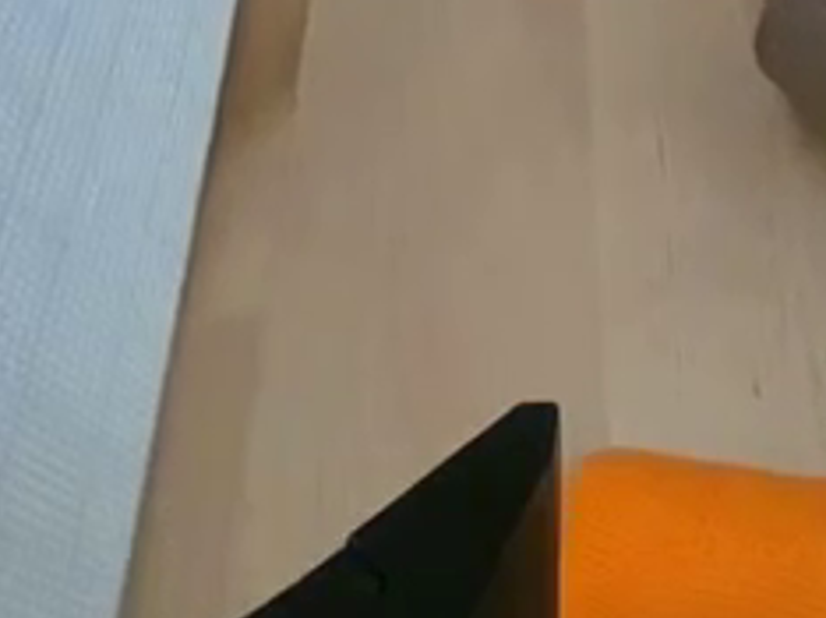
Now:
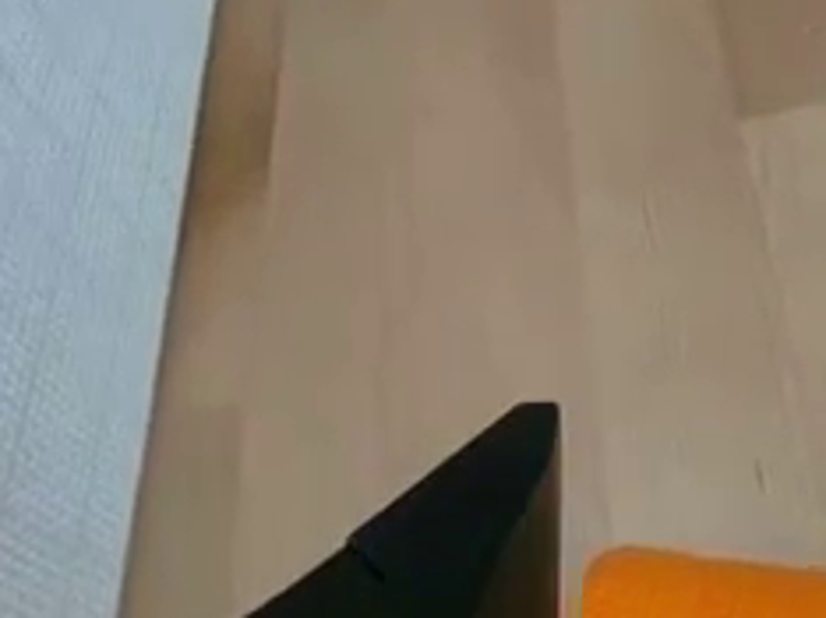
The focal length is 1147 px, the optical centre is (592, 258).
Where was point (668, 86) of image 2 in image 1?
[689, 4]
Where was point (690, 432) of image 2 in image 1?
[692, 344]
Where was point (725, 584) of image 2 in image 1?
[706, 485]
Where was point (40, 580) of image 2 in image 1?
[63, 471]
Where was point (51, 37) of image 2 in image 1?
out of view
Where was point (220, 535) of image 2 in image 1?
[240, 436]
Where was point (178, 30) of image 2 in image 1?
out of view
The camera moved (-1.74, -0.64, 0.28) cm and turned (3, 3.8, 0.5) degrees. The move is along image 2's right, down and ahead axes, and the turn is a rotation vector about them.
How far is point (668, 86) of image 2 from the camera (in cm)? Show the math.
Same point in image 1: (689, 4)
Lens distortion: small
With the camera's turn undone = (689, 4) rotated by (-3, -3.8, -0.5) degrees = (610, 67)
Parallax in x = 610 - 668 = -58 px
Pixels from centre = 610 - 592 = 18 px
Depth = (focal length · move right - pixels from centre · move ahead) / parallax = (1147 · (-1.74) - 18 · 0.28) / (-58) = (-1995.78 - 5.04) / (-58) = -2000.82 / (-58) = 34.5 cm
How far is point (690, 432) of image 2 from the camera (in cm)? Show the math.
Same point in image 1: (692, 344)
Lens distortion: small
With the camera's turn undone = (692, 344) rotated by (-3, -3.8, -0.5) degrees = (617, 404)
Parallax in x = 617 - 690 = -73 px
Pixels from centre = 617 - 592 = 25 px
Depth = (focal length · move right - pixels from centre · move ahead) / parallax = (1147 · (-1.74) - 25 · 0.28) / (-73) = (-1995.78 - 7) / (-73) = -2002.78 / (-73) = 27.4 cm
